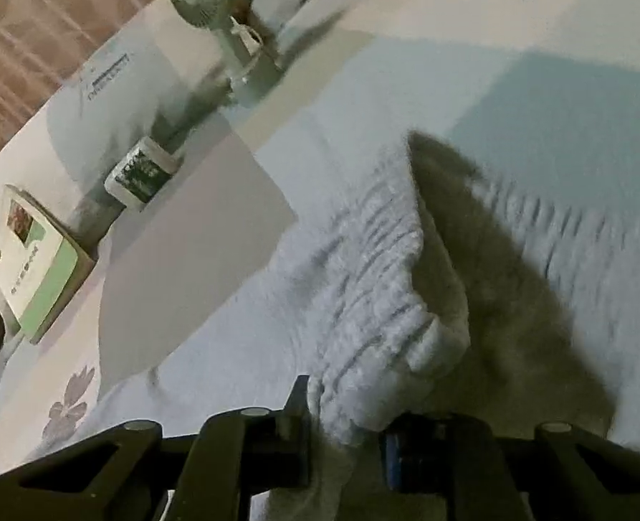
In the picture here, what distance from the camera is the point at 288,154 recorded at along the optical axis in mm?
435

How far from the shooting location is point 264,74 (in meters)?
0.610

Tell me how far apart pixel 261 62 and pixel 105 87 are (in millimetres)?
297

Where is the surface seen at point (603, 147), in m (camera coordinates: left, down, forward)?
(-0.117, -0.047, 0.195)

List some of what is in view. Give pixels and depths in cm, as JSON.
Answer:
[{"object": "green booklet", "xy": [37, 269], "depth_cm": 73.8}, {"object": "small box", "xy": [140, 172], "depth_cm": 65.3}]

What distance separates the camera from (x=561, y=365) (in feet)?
0.427

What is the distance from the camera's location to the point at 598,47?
0.235 metres

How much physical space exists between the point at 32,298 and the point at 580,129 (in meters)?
0.769

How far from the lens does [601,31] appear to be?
0.240 m

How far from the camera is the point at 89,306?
1.951 ft

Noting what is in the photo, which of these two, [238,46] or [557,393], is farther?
[238,46]

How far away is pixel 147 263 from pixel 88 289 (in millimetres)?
176

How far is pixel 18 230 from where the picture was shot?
30.57 inches

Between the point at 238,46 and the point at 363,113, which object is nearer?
the point at 363,113

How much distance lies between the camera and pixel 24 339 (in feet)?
2.603

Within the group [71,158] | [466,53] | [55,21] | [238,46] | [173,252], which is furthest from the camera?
[55,21]

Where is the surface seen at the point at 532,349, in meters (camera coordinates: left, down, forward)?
(-0.058, 0.025, 0.138)

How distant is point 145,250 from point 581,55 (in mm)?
467
